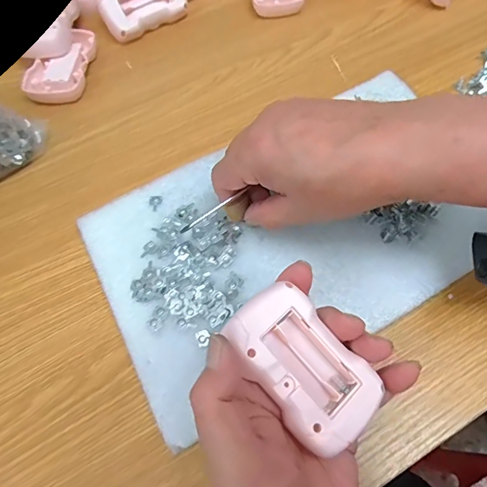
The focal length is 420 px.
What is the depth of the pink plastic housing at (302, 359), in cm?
22.2
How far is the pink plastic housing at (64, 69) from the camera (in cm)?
40.7
